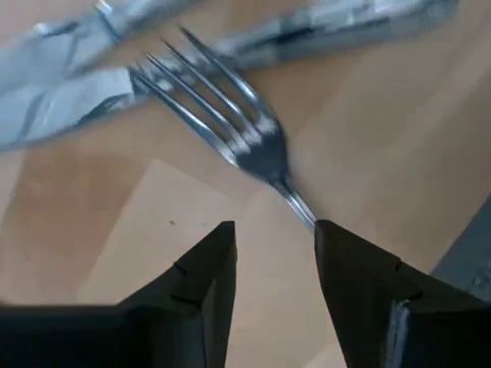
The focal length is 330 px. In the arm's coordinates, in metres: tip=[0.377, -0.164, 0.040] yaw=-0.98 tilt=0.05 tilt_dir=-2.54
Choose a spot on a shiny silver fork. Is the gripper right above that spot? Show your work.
Shiny silver fork: pixel (261, 154)
Spot straight below the gripper: (268, 185)
Offset right in the image ≈ -0.003 m
Offset up in the image ≈ 0.015 m
Image right, in the arm's axes = (cos(yaw), sin(yaw)) = (cos(-0.98), sin(-0.98)) = (0.557, -0.830)
Image up, in the arm's axes = (-sin(yaw), cos(yaw)) = (0.830, 0.557)
Move = offset right × image right + offset up × image up = -0.003 × (0.557, -0.830) + 0.015 × (0.830, 0.557) = (0.011, 0.011) m
New position = tip + move = (0.377, -0.164) + (0.011, 0.011) = (0.388, -0.153) m
Length of the move = √(0.011² + 0.011²) = 0.016 m
Lined up (within 0.02 m)? 0.016 < 0.02, so yes
